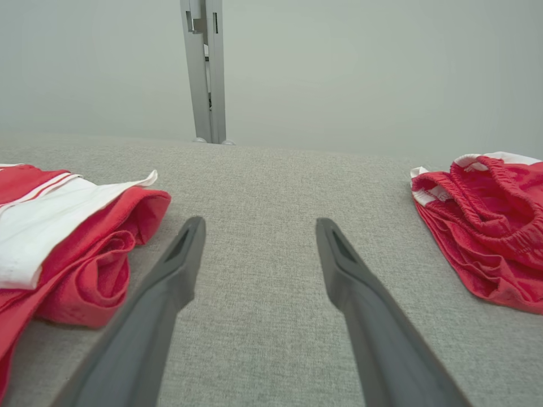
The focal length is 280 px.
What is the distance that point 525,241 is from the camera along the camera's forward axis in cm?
19.7

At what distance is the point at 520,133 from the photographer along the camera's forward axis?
0.64 metres

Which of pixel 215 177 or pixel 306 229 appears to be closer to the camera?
pixel 306 229

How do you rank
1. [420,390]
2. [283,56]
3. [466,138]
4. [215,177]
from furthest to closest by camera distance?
[466,138] > [283,56] > [215,177] > [420,390]

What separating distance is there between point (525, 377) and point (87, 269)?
24.9 cm

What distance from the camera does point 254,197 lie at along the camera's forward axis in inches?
10.56

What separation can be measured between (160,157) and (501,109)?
2.282 ft

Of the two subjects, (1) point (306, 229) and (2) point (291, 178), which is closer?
(1) point (306, 229)

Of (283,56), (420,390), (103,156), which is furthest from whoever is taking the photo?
(283,56)

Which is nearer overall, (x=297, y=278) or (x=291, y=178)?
(x=297, y=278)

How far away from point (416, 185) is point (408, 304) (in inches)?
5.13

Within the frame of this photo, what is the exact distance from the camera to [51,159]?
304 millimetres

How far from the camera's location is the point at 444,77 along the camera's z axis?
0.58m

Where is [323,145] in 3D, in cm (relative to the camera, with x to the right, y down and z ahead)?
(12.4, -13.8, 67.7)

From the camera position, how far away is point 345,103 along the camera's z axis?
0.62 m

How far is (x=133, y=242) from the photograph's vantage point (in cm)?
17.2

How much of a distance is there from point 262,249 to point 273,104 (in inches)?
19.10

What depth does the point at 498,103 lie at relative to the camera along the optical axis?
602 mm

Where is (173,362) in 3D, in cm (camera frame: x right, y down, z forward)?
(-5.3, 8.6, 14.7)

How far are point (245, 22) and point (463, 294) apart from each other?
0.57 meters

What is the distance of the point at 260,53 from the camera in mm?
568

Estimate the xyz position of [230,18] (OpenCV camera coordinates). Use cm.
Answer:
(-7.9, -36.2, 53.2)

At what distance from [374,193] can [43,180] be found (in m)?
0.32
